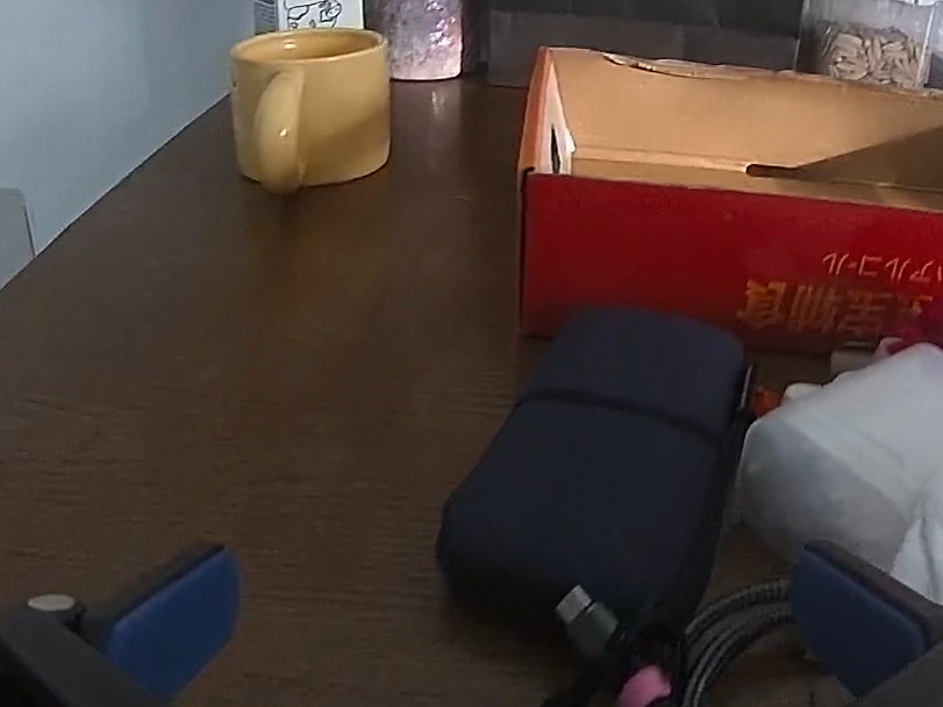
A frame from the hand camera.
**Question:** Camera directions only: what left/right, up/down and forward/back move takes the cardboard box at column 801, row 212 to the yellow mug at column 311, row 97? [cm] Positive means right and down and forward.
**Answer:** [-22.0, -8.6, +14.8]

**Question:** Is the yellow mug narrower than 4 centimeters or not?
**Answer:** no

